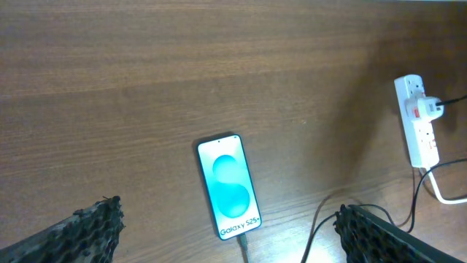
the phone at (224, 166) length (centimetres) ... 16
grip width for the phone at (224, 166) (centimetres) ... 7
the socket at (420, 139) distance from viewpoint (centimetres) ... 51
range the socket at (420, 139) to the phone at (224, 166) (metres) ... 0.45
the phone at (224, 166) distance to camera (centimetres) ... 38
